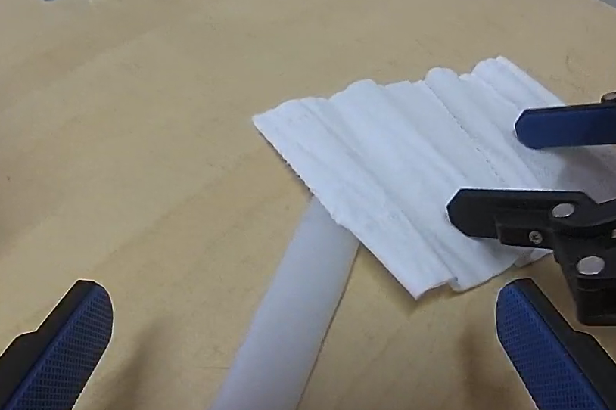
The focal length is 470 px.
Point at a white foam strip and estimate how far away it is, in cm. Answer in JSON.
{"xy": [280, 343], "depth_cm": 13.2}
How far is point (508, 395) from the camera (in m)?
0.124
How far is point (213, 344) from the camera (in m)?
0.137
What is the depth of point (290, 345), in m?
0.132
